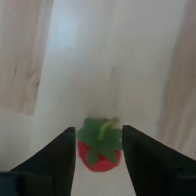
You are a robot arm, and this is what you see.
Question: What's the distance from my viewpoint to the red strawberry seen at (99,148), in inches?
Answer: ~5.4 in

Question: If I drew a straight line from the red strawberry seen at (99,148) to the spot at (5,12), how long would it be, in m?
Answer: ~0.125 m

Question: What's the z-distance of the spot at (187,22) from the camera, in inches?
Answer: ~5.3 in

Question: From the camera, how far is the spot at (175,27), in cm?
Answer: ~13.5 cm

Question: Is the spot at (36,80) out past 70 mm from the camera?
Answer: yes

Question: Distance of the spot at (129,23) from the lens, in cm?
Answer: ~13.7 cm

